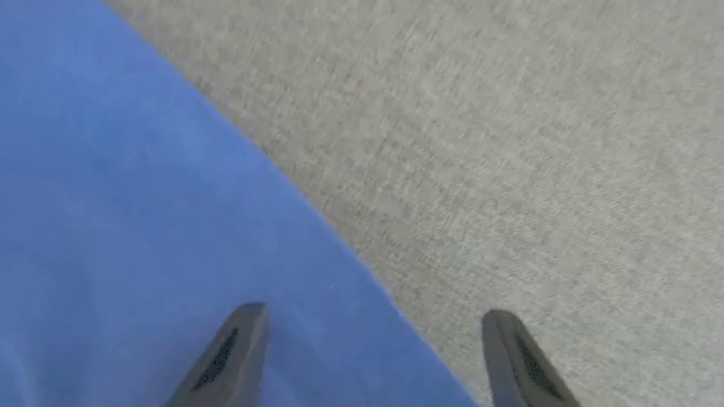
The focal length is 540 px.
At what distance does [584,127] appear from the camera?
153mm

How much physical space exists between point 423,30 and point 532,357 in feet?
0.292

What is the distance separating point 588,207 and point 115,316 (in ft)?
0.406

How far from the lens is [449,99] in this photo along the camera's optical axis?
14.3 cm

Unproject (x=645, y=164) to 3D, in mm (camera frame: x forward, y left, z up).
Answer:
(158, -82, 11)

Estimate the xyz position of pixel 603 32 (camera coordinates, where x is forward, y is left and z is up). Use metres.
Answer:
(0.159, -0.068, 0.048)

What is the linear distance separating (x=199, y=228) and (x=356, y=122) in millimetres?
46

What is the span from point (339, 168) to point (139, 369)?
0.065 meters

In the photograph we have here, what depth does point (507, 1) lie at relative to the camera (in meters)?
0.151

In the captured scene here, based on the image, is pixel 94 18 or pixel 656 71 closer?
pixel 94 18

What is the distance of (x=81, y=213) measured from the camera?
113mm

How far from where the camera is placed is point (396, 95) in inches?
5.49

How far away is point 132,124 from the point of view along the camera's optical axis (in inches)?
4.68

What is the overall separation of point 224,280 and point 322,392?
3.2 centimetres

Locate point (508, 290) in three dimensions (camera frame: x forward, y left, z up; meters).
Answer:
(0.142, -0.039, -0.023)

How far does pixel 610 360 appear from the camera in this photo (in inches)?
5.87

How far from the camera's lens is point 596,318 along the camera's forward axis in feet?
0.489

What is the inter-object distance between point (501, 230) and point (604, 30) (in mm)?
66

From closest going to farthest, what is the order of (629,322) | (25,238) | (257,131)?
(25,238) < (257,131) < (629,322)

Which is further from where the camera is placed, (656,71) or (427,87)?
(656,71)

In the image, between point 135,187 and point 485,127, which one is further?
point 485,127

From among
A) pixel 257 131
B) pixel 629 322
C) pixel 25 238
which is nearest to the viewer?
pixel 25 238

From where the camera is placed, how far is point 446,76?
143 mm
